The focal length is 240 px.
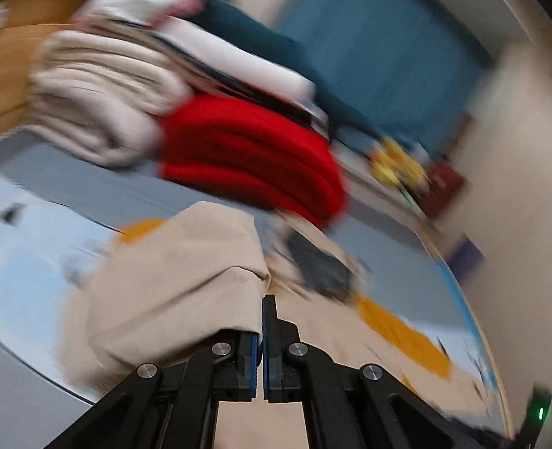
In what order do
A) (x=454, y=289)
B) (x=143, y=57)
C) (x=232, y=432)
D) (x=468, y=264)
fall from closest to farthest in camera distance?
(x=232, y=432) < (x=143, y=57) < (x=454, y=289) < (x=468, y=264)

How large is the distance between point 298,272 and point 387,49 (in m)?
1.853

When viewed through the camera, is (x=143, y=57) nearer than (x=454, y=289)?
Yes

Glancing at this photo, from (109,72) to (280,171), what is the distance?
59.0 cm

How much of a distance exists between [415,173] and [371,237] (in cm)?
64.3

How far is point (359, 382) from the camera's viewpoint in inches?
2.44

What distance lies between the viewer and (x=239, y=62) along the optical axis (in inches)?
22.38

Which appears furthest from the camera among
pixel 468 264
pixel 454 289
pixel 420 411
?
pixel 468 264

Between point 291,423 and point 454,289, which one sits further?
point 454,289

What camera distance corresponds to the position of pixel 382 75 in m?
1.465

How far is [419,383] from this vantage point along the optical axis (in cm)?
41.1

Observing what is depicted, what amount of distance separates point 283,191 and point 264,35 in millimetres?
541

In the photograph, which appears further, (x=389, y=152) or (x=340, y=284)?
(x=389, y=152)

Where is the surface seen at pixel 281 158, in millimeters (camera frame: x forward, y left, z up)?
(601, -16, 169)

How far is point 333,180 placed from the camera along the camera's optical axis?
65.9 cm

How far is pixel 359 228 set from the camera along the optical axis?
0.957 meters

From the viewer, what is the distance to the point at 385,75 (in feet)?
4.802

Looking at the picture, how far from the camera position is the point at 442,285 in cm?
95.3

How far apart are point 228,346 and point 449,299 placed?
47.04 inches

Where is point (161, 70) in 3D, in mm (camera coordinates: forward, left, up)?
(498, 300, 422)

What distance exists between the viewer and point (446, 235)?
1.304 meters

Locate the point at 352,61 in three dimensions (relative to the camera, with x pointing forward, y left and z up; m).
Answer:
(1.414, -0.581, 1.206)

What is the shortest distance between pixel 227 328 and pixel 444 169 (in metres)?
1.723
